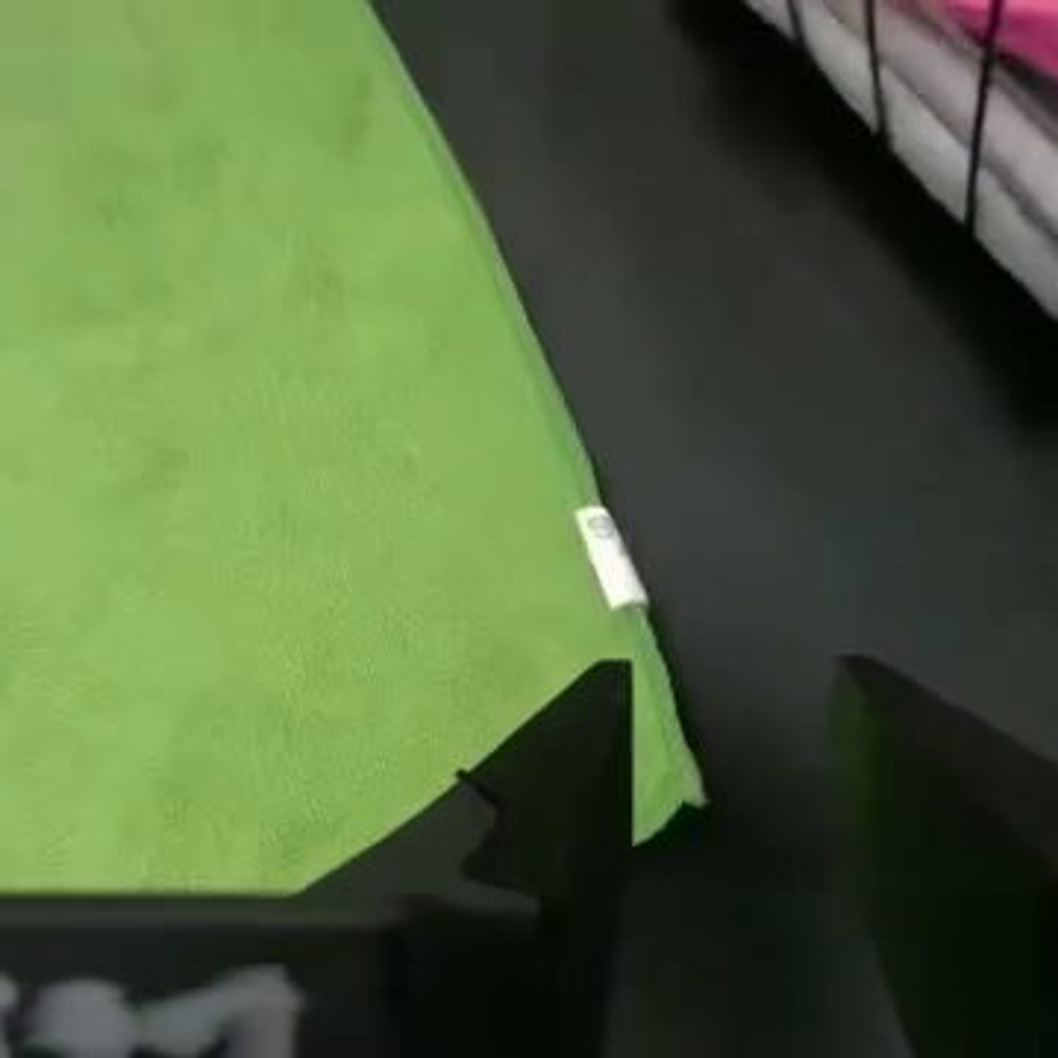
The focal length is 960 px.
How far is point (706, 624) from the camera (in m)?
0.203
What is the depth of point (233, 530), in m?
0.219
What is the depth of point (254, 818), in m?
0.203
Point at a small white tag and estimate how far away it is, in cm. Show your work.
Location: (612, 553)
Edges: (589, 506), (629, 607)
Apparent size = √((629 - 589)² + (607 - 506)²) = 109 px
Actual size ≈ 2.4 cm
Depth = focal length × actual size / apparent size = 960 × 2.4 / 109 = 21.1 cm
